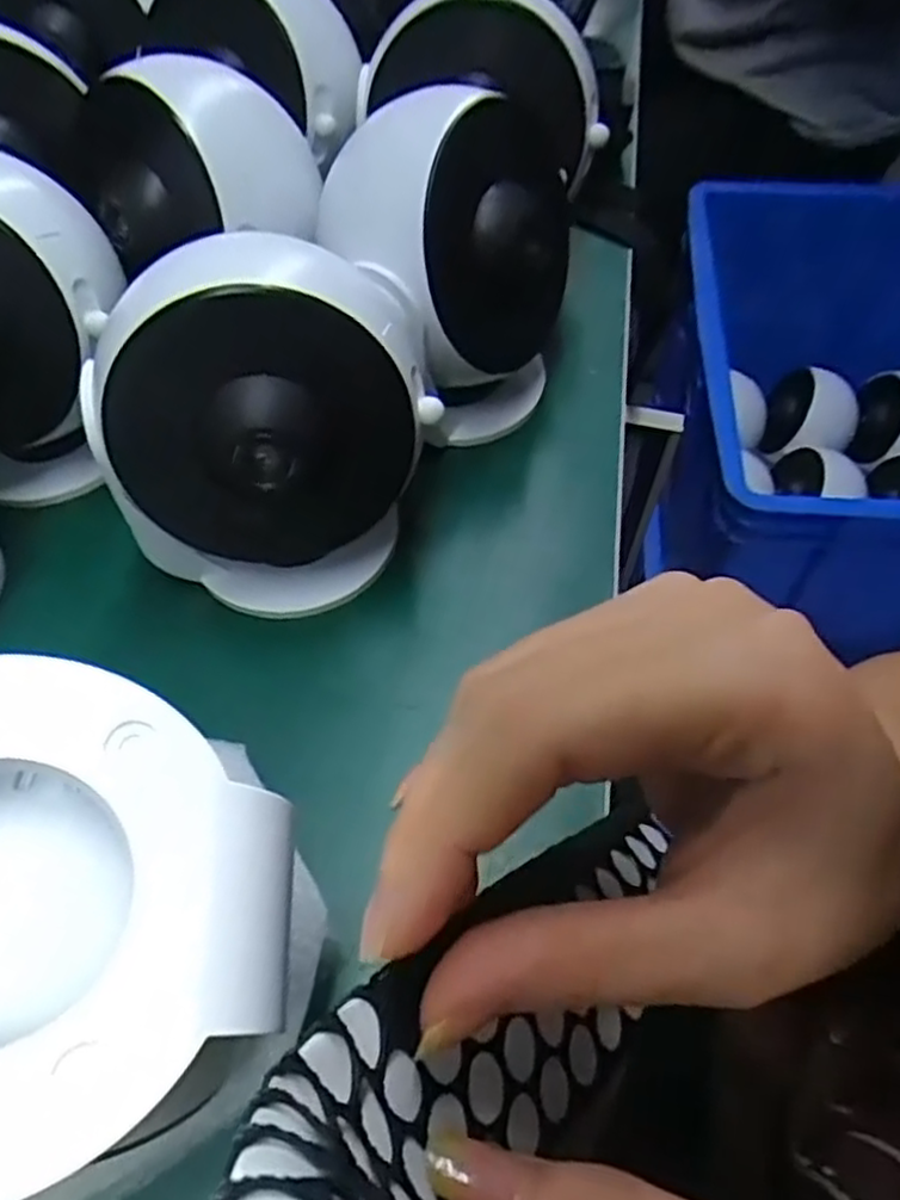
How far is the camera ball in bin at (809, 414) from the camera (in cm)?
90.5
